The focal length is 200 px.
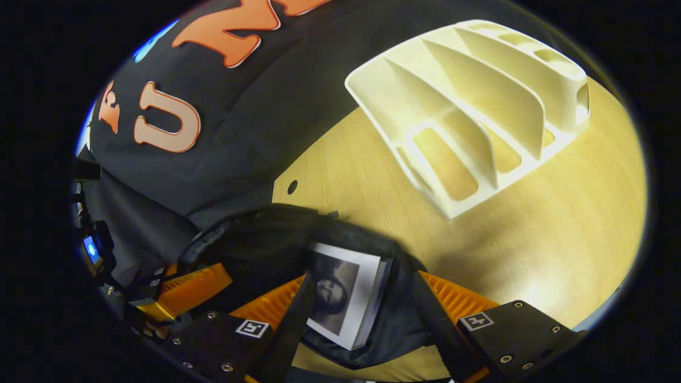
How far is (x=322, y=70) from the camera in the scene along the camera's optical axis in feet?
1.357

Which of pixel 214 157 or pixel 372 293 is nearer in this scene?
pixel 372 293

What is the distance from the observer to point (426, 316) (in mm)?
88

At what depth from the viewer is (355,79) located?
25.7 centimetres

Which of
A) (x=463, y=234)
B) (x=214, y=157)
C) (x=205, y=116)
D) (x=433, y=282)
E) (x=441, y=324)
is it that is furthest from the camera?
(x=214, y=157)

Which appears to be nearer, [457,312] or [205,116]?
[457,312]

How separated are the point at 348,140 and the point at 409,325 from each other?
0.494 metres

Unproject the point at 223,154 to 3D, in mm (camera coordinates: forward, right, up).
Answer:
(590, -415, 153)

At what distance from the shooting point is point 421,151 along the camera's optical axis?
0.310 meters

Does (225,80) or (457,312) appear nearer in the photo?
(457,312)

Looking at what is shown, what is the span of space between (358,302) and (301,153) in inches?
23.61

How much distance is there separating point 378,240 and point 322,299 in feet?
0.479

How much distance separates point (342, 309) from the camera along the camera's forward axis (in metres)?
0.238

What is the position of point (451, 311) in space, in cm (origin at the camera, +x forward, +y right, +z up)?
(7.4, 5.9, -7.4)

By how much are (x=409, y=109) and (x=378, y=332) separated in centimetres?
41.0

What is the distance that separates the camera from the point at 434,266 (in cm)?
21.4

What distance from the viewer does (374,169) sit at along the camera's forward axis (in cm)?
39.1

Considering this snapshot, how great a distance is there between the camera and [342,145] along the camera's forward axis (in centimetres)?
52.9

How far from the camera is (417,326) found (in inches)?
6.49

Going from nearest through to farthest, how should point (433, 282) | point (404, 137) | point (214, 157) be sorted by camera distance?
1. point (433, 282)
2. point (404, 137)
3. point (214, 157)

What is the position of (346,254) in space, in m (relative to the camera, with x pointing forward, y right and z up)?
(0.274, 0.008, -0.106)

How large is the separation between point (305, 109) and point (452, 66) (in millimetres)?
423

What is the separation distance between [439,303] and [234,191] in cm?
89.1
